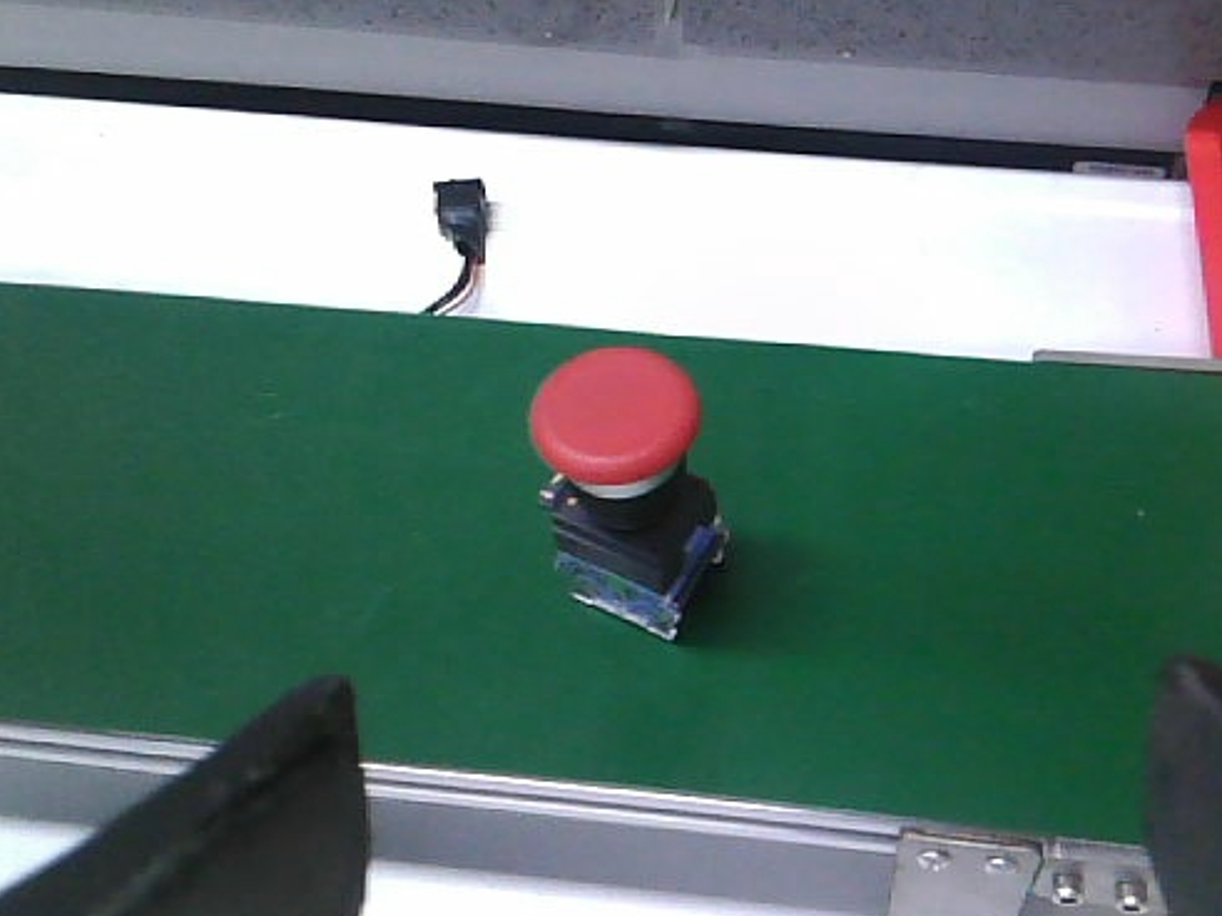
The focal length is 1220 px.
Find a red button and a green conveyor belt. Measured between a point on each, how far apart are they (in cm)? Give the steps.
Red button: pixel (615, 416), depth ≈ 25.6 cm
Green conveyor belt: pixel (227, 499), depth ≈ 34.9 cm
Offset across the image ≈ 12.2 cm
Depth offset = 34.9 - 25.6 = 9.3 cm
Straight-line distance = √(offset across the image² + depth offset²) = √(12.2² + 9.3²) = 15.3 cm
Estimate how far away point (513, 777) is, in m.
0.297
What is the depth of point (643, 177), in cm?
53.7
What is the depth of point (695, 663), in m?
0.313
